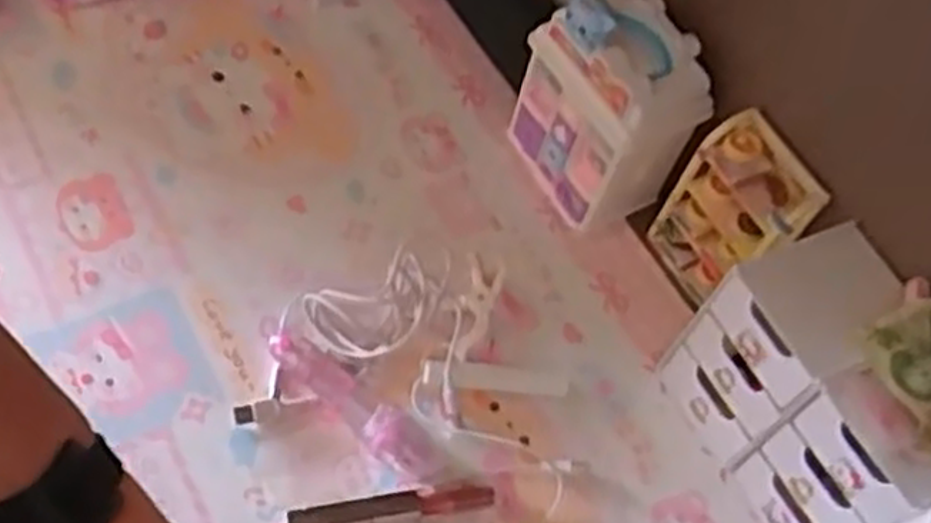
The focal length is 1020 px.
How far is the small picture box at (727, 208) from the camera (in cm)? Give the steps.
Edges: (654, 256), (797, 155)
True size: about 11.6 cm
Size in the image = sqrt((797 - 654)^2 + (256 - 155)^2) = 175 px
Distance = focal length * true size / size in the image = 1020 * 11.6 / 175 = 67.6 cm
